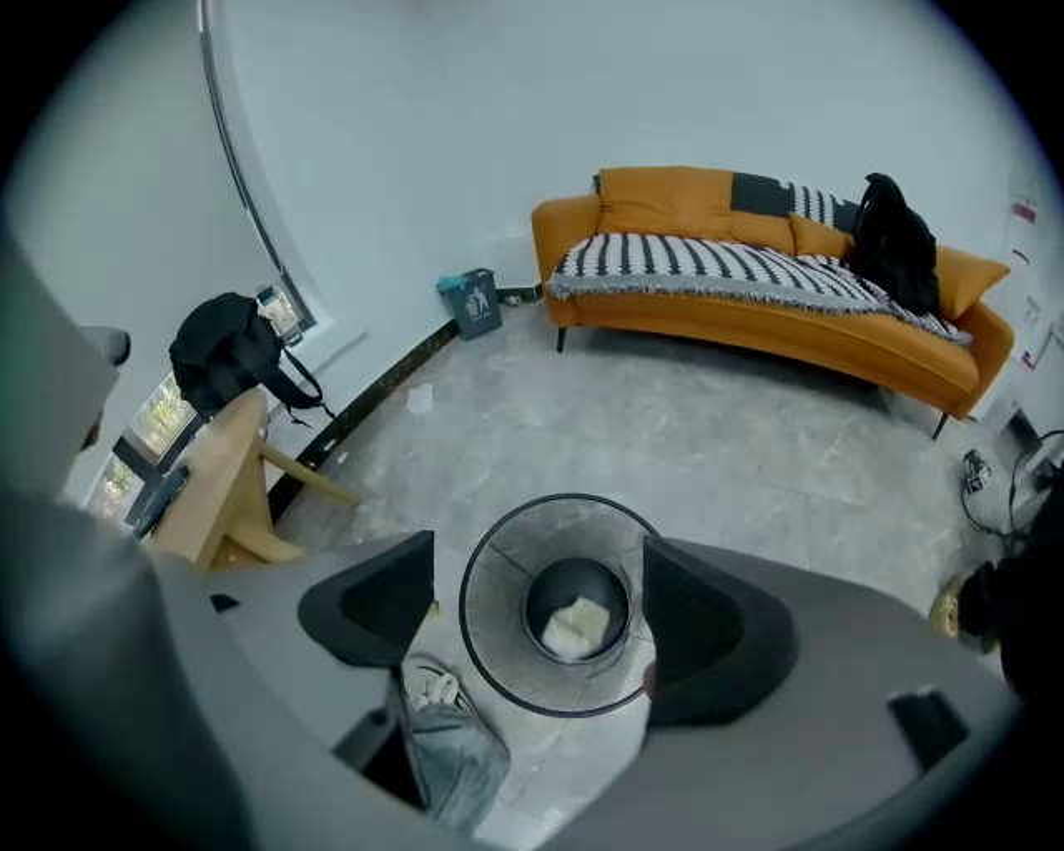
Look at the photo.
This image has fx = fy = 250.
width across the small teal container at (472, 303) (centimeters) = 23.6
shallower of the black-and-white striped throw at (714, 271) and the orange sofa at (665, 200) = black-and-white striped throw
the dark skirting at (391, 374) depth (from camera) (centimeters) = 100.1
